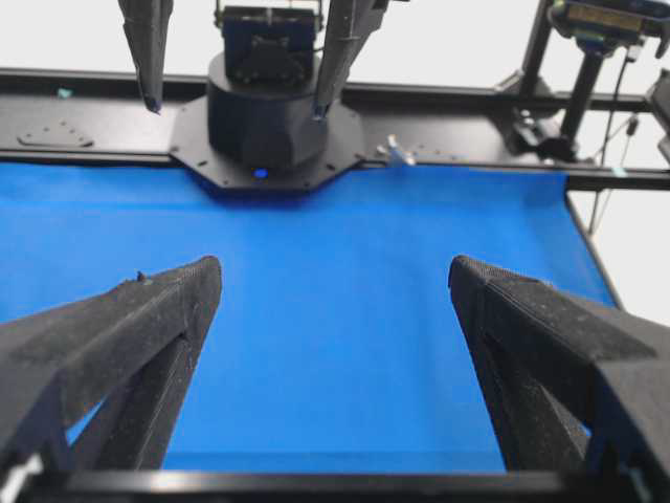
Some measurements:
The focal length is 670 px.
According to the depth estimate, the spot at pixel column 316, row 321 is twenty-two inches from the camera.
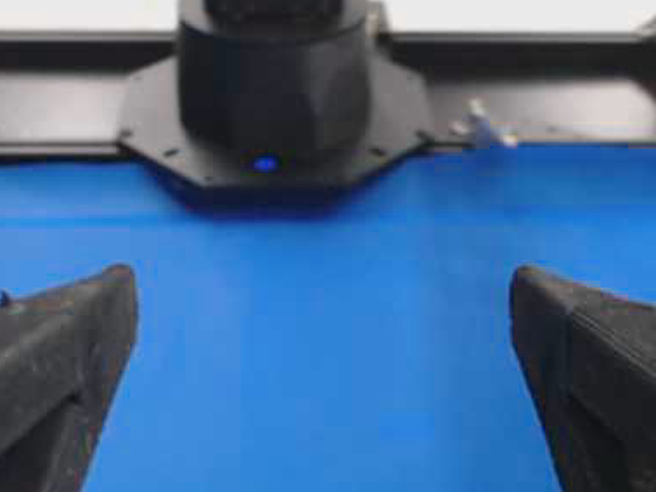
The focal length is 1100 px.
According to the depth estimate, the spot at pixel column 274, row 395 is twenty-one inches from the camera.
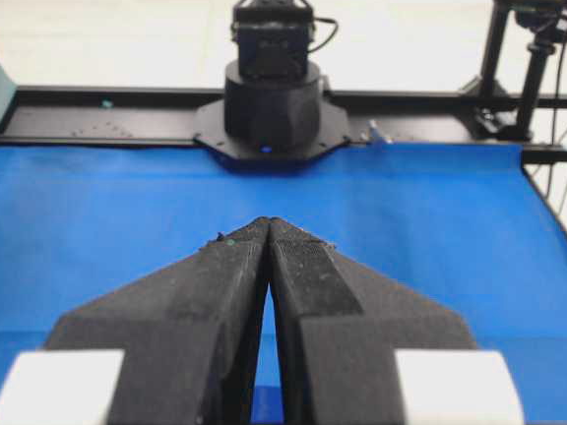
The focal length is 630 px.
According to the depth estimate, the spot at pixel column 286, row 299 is four inches from the camera.
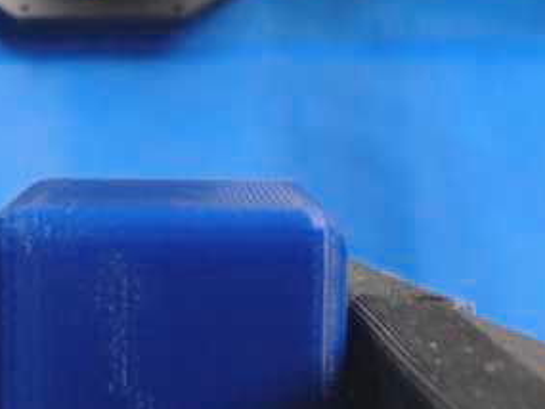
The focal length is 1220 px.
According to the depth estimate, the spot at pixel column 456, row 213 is twenty-two inches from the camera.
